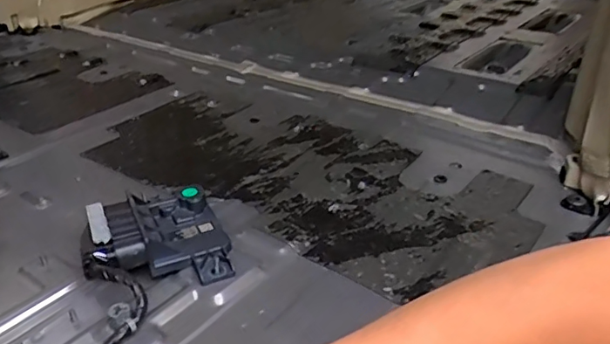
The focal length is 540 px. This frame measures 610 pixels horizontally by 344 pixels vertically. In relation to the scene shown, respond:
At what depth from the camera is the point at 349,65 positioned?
107.4cm

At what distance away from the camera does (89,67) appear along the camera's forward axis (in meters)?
1.141

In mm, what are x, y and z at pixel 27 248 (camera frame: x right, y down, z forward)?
(-298, 82, 582)

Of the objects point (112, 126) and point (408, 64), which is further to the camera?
point (408, 64)

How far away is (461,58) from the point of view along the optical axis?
3.540ft

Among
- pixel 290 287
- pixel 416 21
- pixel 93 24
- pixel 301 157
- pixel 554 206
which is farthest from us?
pixel 93 24

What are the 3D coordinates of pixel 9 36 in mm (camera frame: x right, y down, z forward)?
(-769, -352, 1412)

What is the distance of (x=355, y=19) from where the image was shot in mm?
1418

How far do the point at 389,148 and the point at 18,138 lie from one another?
1.846 ft

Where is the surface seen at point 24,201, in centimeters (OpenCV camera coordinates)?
(-34.5, 3.6, 66.8)

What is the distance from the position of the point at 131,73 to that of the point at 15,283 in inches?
26.08

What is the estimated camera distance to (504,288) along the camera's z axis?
28.2 cm

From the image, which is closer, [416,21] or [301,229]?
[301,229]

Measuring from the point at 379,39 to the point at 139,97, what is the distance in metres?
0.525

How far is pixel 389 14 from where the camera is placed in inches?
54.52

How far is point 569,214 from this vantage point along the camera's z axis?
0.656 meters

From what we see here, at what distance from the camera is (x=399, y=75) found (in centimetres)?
103.4

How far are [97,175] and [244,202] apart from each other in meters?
0.219

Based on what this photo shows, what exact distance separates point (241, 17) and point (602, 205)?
1043mm

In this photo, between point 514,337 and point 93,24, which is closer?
point 514,337

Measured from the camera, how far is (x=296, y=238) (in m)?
0.584

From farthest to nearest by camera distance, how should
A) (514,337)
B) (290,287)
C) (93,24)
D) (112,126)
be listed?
(93,24) > (112,126) > (290,287) > (514,337)

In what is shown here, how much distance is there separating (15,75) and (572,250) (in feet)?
3.677
